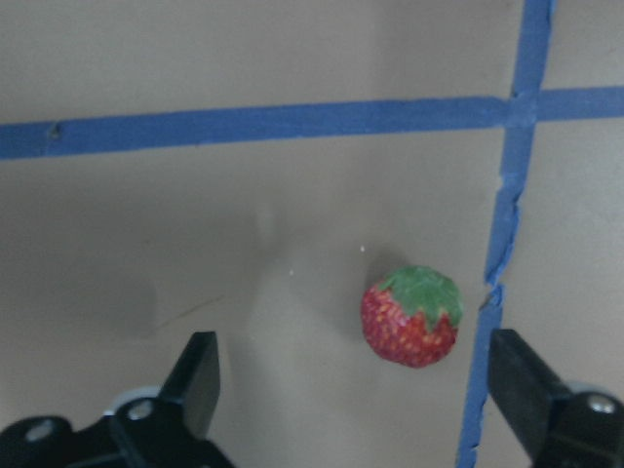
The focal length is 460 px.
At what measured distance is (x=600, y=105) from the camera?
144mm

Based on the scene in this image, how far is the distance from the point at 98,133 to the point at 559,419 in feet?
0.447

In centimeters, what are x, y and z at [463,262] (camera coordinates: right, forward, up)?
(5.1, 16.2, -1.1)

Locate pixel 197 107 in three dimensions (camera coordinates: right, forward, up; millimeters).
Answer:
(-35, 130, 36)

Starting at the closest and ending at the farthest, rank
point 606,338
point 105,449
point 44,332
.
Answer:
1. point 105,449
2. point 44,332
3. point 606,338

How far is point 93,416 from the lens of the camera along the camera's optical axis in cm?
16.9

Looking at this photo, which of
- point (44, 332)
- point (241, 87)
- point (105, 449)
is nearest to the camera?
point (105, 449)

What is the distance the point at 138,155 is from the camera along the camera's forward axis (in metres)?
0.133

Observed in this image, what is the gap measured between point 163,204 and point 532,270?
0.131 meters

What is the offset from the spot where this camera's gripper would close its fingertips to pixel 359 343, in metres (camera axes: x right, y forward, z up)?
(0.003, 0.011, -0.003)

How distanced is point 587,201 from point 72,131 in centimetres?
16.6

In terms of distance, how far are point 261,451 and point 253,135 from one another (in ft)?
0.426

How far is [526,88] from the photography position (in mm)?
139

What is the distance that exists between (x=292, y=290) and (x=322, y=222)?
0.027 meters

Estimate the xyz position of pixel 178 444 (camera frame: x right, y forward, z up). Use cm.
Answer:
(-2.6, 8.4, -3.9)

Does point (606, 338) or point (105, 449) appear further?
point (606, 338)

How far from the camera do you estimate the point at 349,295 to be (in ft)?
0.530

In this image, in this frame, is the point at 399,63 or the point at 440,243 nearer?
the point at 399,63

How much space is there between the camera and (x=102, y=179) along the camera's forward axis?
0.135m

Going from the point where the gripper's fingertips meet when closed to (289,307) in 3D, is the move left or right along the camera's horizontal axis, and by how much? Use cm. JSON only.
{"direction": "left", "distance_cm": 2.2}

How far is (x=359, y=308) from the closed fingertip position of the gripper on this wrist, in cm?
1.3

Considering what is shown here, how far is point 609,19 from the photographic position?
0.134m

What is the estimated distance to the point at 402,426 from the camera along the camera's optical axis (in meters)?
0.191

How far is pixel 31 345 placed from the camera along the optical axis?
0.505 feet

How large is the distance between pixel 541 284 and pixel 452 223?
46 millimetres

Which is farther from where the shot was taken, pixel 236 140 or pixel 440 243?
pixel 440 243

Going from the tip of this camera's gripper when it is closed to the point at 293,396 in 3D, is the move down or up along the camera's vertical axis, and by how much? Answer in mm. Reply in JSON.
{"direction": "down", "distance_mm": 25}
